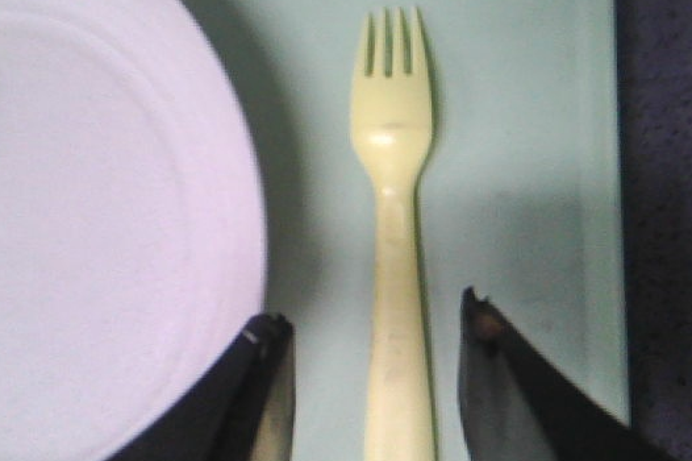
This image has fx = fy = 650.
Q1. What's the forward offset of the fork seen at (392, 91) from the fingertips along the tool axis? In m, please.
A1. about 0.098 m

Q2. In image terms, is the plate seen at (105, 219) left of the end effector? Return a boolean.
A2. true

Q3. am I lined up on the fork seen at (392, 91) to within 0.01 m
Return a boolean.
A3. false

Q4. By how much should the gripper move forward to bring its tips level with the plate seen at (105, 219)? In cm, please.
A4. about 10.3 cm

